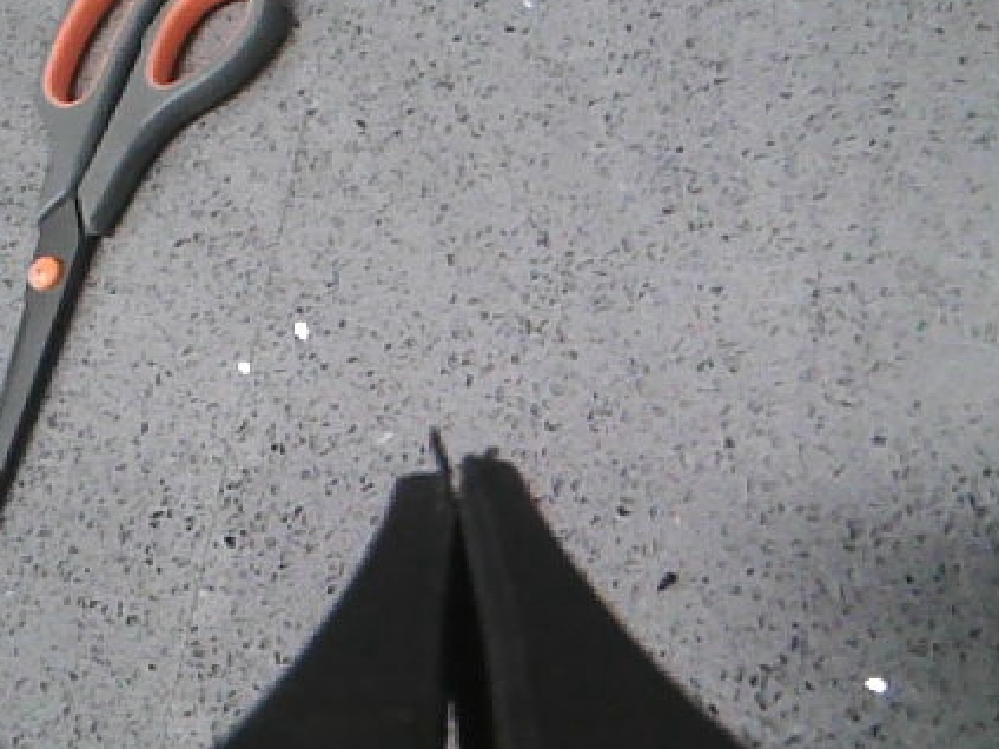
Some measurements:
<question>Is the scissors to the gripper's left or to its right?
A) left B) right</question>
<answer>A)</answer>
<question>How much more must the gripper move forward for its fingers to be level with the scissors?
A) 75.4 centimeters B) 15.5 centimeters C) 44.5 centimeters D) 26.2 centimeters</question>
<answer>D)</answer>
